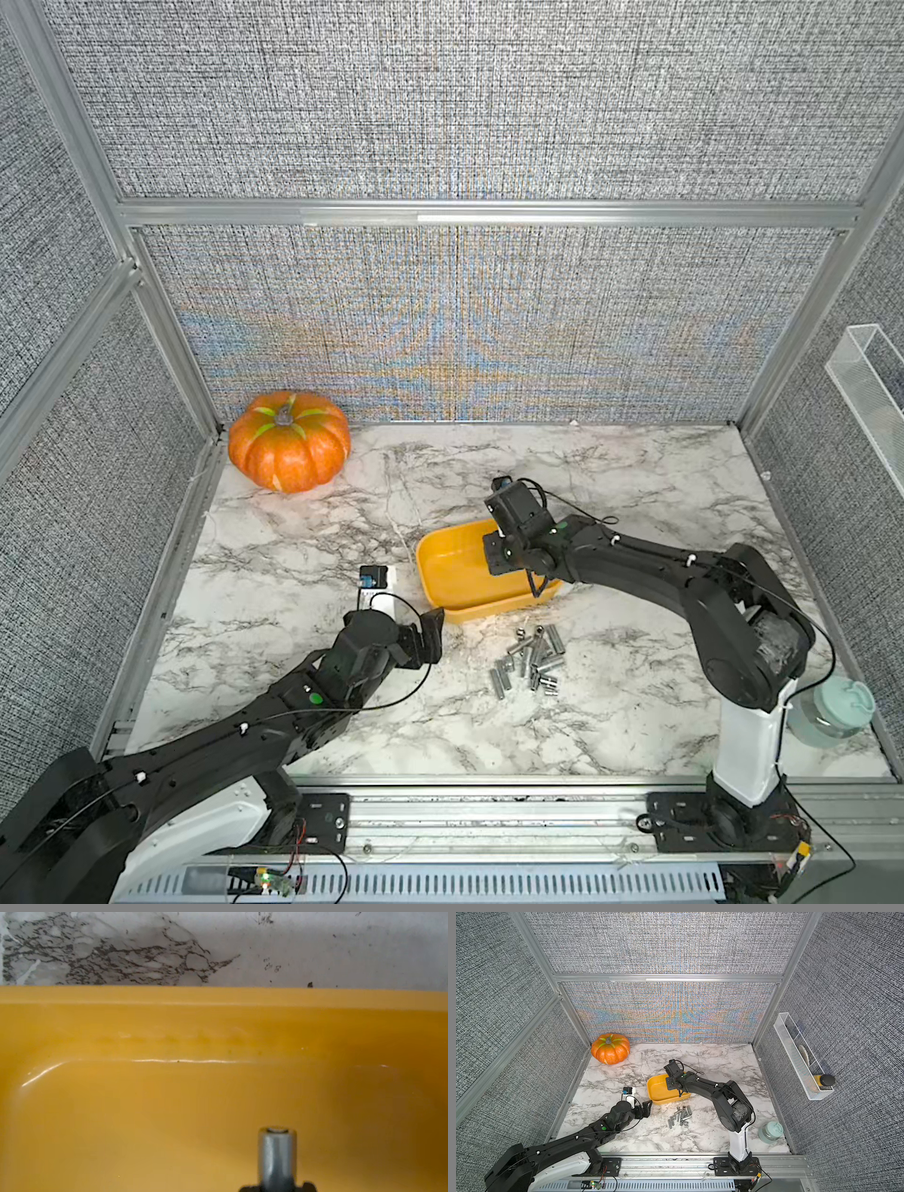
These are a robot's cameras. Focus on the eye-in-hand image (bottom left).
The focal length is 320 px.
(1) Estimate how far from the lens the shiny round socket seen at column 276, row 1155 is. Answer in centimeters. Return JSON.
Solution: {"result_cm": 9.1}
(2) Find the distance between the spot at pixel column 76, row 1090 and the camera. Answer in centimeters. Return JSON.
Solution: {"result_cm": 17.0}
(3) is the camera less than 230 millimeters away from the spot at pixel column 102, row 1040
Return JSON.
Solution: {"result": true}
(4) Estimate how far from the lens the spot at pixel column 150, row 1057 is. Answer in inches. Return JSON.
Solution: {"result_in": 6.3}
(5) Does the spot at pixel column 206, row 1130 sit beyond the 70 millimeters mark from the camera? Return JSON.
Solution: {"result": true}
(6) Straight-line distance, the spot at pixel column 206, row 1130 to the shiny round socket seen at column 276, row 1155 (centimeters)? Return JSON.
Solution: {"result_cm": 7.0}
